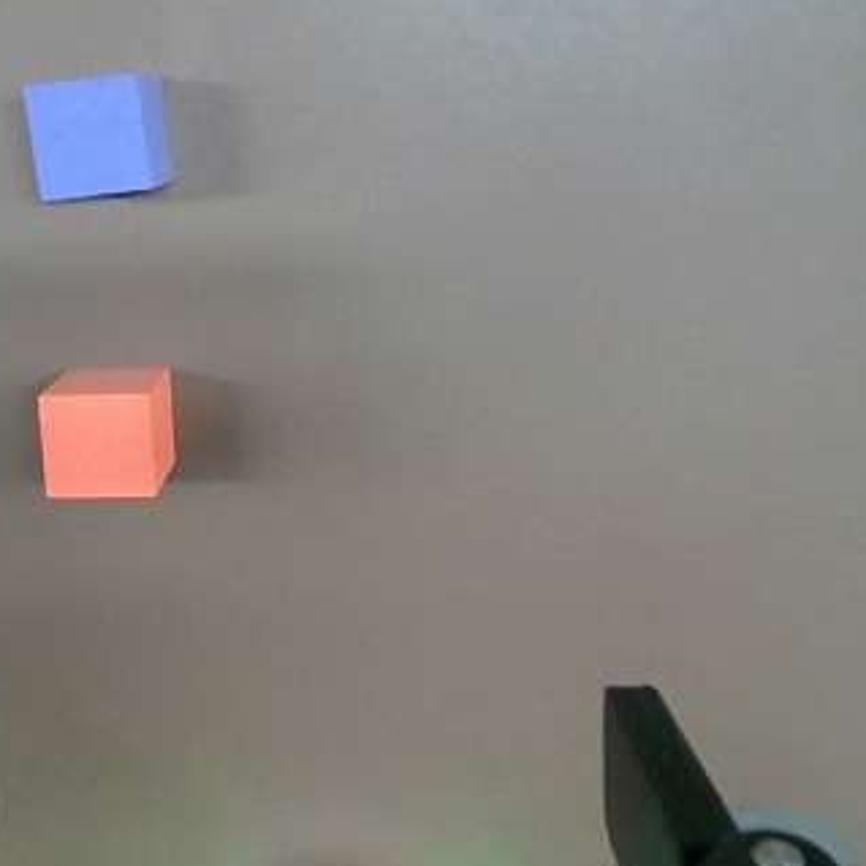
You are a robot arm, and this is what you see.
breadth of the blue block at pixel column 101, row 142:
70 millimetres
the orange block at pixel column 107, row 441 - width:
72 millimetres
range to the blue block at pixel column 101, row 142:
545 millimetres
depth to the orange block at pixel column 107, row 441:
580 millimetres
